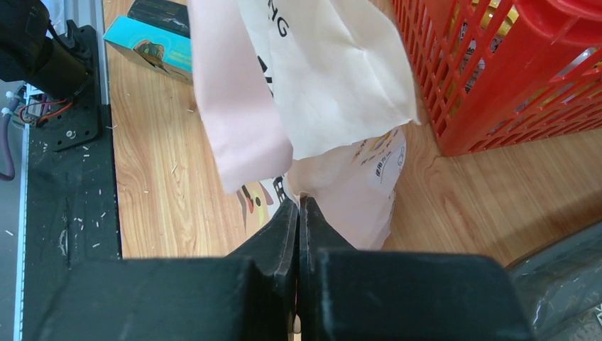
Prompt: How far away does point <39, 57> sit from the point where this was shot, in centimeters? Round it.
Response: 35 cm

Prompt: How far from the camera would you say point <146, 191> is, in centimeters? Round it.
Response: 37 cm

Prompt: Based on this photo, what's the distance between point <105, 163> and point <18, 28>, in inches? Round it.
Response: 6 in

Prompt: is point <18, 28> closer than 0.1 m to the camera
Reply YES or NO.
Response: NO

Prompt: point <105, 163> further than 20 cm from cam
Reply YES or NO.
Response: YES

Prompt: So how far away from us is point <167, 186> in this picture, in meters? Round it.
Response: 0.36 m

